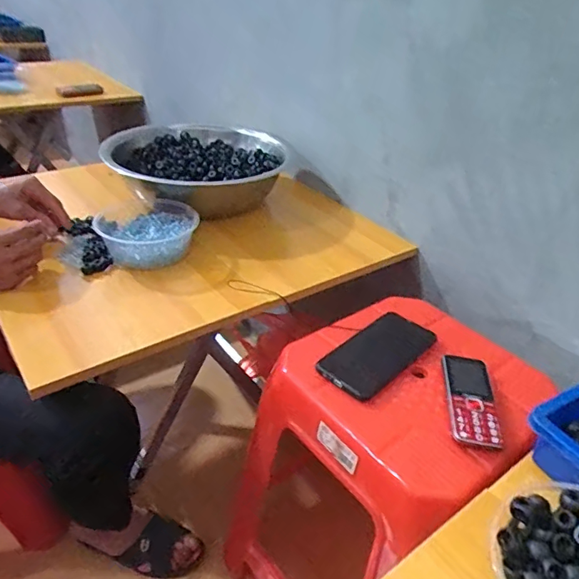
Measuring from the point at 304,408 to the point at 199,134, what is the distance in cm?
66.6

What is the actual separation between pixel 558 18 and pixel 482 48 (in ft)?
0.356

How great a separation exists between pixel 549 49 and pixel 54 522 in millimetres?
1019

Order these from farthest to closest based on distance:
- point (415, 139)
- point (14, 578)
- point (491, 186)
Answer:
point (14, 578) > point (415, 139) > point (491, 186)

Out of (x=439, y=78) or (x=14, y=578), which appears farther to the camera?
(x=14, y=578)

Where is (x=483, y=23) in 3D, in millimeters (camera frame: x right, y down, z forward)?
(249, -342, 639)

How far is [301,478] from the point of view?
1.012m

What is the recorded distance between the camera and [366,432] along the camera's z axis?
547 mm

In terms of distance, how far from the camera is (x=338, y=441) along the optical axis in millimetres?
559

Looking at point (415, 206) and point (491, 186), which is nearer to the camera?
point (491, 186)

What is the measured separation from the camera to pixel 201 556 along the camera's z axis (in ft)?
2.886

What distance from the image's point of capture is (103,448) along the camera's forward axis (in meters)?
0.818

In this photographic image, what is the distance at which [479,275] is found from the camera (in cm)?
74.0

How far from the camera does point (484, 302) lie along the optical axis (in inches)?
29.23

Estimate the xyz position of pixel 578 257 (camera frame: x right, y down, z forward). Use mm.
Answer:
(360, -39, 620)

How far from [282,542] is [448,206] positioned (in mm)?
732

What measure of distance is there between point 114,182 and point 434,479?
92.8cm

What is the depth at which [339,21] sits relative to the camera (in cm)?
84.0

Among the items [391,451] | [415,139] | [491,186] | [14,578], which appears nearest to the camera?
[391,451]

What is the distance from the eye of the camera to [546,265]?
25.73 inches

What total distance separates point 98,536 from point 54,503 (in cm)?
10.4

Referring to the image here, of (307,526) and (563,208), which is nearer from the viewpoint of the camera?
(563,208)

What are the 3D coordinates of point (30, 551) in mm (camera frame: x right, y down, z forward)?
(-451, 456, 867)
